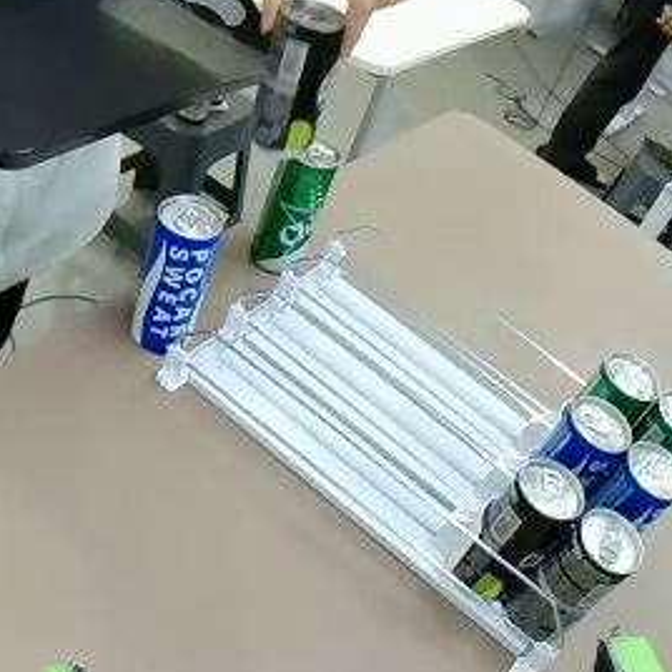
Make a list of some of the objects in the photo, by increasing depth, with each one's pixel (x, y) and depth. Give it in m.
blue soda can: [590, 437], 0.626 m
blue soda can: [184, 246], 0.668 m
green soda can: [630, 382], 0.676 m
green soda can: [302, 181], 0.774 m

